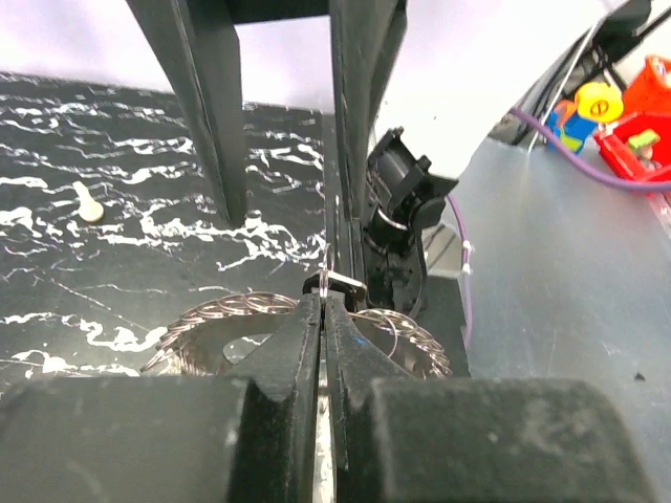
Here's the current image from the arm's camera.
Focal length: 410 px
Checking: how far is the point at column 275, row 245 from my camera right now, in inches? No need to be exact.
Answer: The z-distance from the camera to the point at column 275, row 245 is 19 inches.
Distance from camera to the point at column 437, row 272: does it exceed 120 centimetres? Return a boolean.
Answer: False
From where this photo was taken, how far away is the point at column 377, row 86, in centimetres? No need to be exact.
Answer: The depth of the point at column 377, row 86 is 14 centimetres.
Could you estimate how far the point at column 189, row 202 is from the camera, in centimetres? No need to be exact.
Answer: Relative to the camera, the point at column 189, row 202 sits at a depth of 50 centimetres.
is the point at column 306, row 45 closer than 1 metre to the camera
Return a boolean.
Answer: True
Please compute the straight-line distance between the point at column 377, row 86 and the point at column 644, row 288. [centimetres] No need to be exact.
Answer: From the point at column 377, row 86 to the point at column 644, row 288 it is 60 centimetres.
